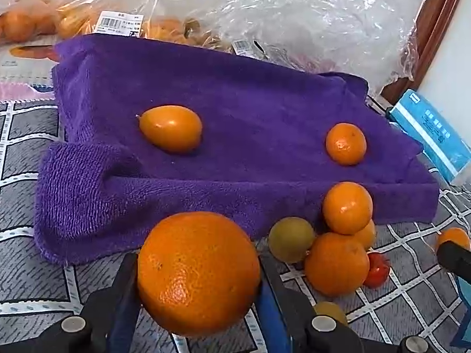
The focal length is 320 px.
- When the tangerine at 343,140 is moved to the purple towel at 262,165, does it go right or left in the photo?
- Left
- With the oval orange fruit at 198,276 as the destination, does the tangerine travel closer to the camera or farther from the camera?
- Closer
- left or right: which way does the oval orange fruit at 198,276 go to reach the small yellow-brown round fruit at 291,234?
- Right
